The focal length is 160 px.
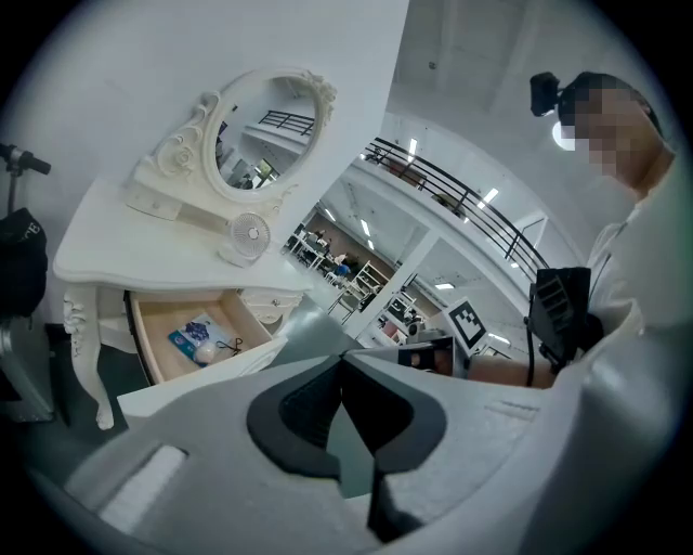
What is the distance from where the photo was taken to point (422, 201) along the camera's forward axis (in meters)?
2.64

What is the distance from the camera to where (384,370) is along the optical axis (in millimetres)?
81

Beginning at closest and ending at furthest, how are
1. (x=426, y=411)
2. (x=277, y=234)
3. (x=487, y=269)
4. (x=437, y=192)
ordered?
1. (x=426, y=411)
2. (x=277, y=234)
3. (x=487, y=269)
4. (x=437, y=192)

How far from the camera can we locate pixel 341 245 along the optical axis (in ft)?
17.66

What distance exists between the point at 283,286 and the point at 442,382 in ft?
2.21

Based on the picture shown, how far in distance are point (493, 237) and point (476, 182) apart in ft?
5.07

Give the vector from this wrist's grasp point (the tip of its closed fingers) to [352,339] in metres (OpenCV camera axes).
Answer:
(0.136, 1.155, 2.854)

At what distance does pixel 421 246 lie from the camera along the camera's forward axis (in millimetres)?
2551

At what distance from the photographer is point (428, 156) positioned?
335.1 cm

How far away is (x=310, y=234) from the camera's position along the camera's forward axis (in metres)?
5.45

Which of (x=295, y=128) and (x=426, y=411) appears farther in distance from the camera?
(x=295, y=128)

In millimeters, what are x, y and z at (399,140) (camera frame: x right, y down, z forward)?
(1425, -3567, 3465)

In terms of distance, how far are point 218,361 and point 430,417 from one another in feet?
1.53

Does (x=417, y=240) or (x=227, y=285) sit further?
(x=417, y=240)

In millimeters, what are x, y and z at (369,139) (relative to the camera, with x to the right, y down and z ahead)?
(197, -1078, 1063)

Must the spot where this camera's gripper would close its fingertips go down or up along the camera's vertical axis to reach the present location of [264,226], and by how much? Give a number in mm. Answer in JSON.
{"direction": "up", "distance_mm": 229}

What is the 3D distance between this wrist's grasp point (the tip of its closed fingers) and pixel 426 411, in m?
0.07

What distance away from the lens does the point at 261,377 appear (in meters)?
0.07

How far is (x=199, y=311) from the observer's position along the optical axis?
0.39m

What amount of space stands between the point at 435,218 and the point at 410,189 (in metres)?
0.71

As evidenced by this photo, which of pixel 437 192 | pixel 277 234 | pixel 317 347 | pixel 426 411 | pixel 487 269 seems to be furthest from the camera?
pixel 437 192

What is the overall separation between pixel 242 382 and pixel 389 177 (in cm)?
346.5

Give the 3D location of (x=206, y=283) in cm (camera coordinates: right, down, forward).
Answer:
(-33.7, 1.9, 32.9)

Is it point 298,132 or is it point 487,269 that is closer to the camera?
point 487,269

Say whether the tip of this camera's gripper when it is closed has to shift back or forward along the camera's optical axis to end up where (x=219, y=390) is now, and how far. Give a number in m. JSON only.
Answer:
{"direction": "back", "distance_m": 0.056}

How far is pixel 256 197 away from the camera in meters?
0.69

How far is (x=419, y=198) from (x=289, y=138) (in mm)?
3797
